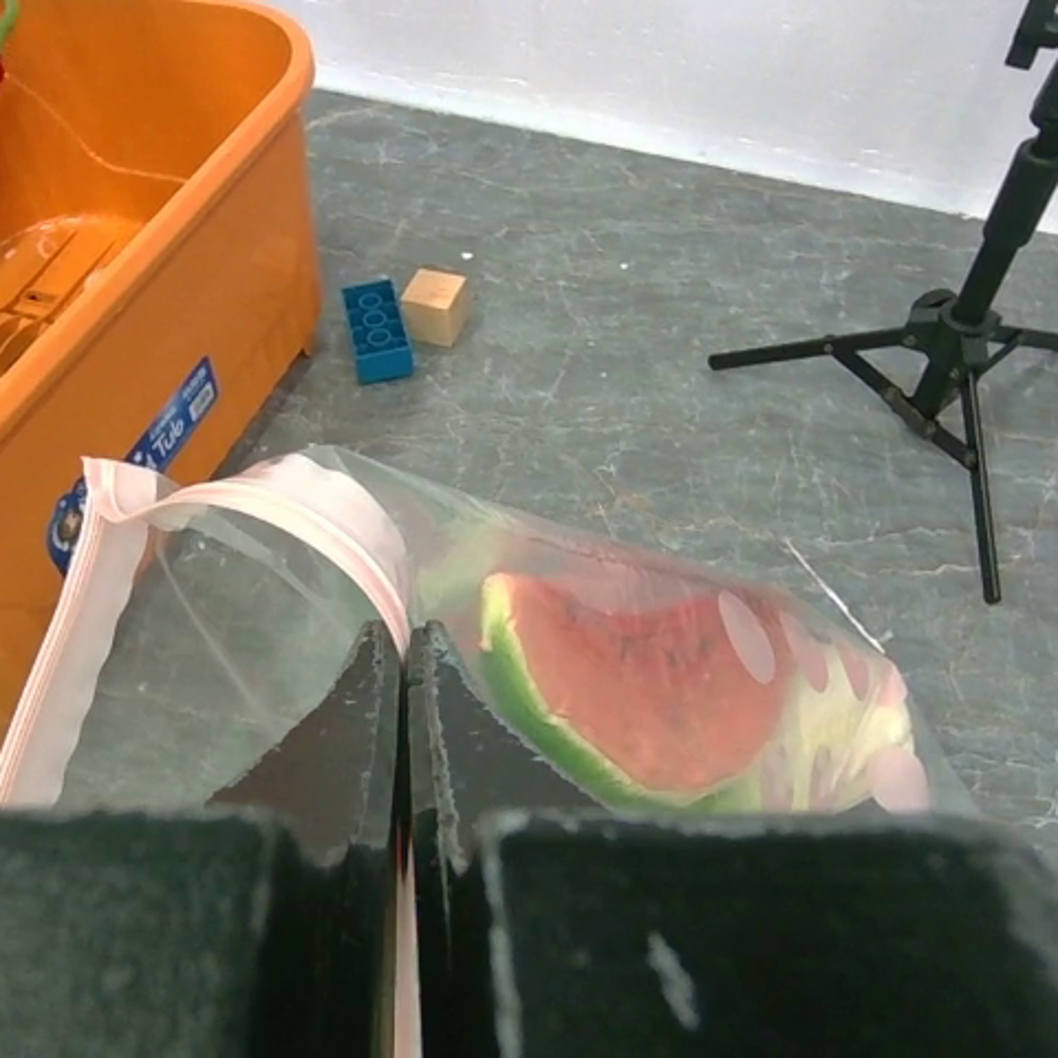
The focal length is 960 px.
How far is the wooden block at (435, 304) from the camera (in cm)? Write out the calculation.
Real size ≈ 3.9 cm
Edge pixels: (428, 342), (442, 273)
Size in the image = √((442 - 428)² + (342 - 273)²) = 70 px
Depth = focal length × real size / size in the image = 960 × 3.9 / 70 = 53.5 cm
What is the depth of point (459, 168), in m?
0.658
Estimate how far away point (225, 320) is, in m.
0.436
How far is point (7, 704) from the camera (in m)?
0.385
